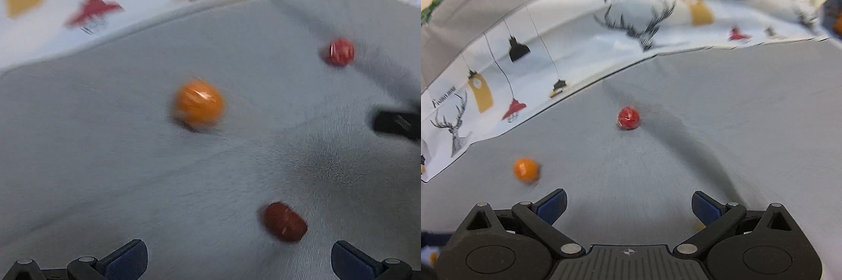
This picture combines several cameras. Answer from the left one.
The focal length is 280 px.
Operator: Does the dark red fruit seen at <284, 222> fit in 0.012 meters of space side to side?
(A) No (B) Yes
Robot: A
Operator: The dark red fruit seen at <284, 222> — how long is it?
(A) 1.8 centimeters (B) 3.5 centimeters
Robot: B
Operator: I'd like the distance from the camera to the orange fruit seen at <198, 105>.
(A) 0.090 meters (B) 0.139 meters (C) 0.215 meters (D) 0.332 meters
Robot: C
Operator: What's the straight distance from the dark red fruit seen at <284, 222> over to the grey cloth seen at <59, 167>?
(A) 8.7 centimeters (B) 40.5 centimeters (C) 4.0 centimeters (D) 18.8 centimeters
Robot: D
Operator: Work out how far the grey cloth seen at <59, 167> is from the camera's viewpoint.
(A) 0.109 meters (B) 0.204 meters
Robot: B
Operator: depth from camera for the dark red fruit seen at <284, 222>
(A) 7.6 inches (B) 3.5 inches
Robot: A
